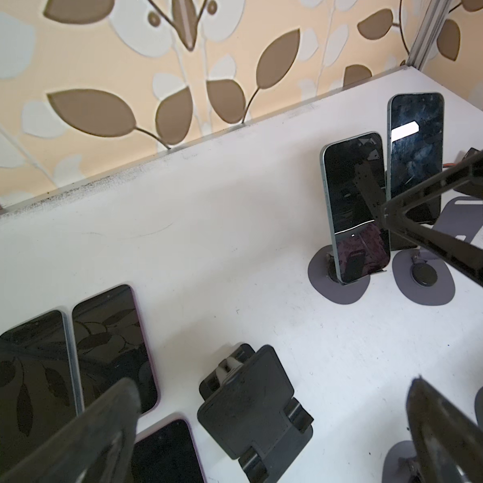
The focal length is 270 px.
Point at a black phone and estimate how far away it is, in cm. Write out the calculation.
Position in the image: (112, 352)
Edge pixels: (78, 361), (145, 346)
Span in pixels = sqrt((145 - 78)**2 + (361 - 346)**2) = 69 px
True span ~ 7.4 cm
Distance from the camera = focal length * true span / span in pixels = 270 * 7.4 / 69 = 29.0 cm
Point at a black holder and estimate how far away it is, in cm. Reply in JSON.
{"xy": [252, 415], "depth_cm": 21.2}
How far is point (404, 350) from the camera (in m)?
0.326
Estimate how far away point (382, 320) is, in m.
0.344
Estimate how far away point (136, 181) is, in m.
0.454
